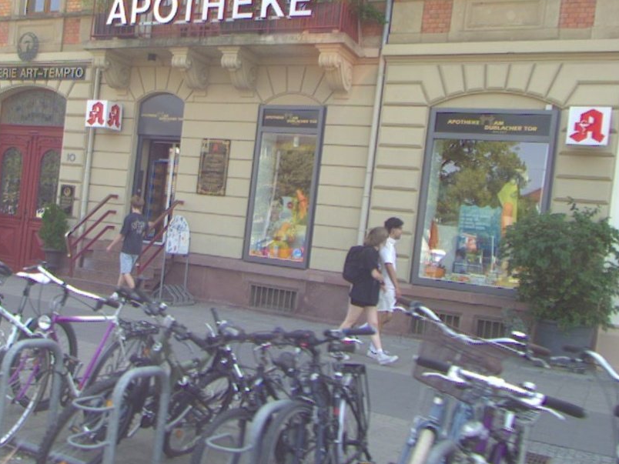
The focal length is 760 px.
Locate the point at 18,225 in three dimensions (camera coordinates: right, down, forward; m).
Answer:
(-6.41, -0.16, 15.98)

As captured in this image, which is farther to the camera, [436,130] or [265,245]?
[265,245]

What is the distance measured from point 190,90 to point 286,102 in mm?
1982

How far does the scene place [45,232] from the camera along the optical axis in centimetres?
1469

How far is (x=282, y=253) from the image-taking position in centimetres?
1388

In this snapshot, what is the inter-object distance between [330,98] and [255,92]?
1433 mm

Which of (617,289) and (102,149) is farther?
(102,149)

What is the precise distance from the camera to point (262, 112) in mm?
13762

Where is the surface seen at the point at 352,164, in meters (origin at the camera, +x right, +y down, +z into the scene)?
(0.67, -1.10, 13.20)

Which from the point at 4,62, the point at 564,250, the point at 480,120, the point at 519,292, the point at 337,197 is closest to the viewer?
the point at 564,250

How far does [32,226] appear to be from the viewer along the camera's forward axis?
15826 mm

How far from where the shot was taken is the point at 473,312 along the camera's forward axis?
1230cm

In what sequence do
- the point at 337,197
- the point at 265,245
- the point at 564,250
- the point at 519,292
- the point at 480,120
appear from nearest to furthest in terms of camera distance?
the point at 564,250 → the point at 519,292 → the point at 480,120 → the point at 337,197 → the point at 265,245

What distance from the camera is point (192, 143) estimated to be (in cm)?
1430

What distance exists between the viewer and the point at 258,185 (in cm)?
1381

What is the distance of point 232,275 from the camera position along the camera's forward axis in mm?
13869

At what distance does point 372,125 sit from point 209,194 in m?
3.20

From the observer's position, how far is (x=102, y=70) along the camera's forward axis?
14187 mm

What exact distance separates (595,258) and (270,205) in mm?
5636

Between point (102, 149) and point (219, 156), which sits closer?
point (219, 156)

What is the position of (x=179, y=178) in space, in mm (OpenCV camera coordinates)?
(-2506, -981, 14359)

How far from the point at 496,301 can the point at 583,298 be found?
54.1 inches

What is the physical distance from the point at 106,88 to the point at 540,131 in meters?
8.10
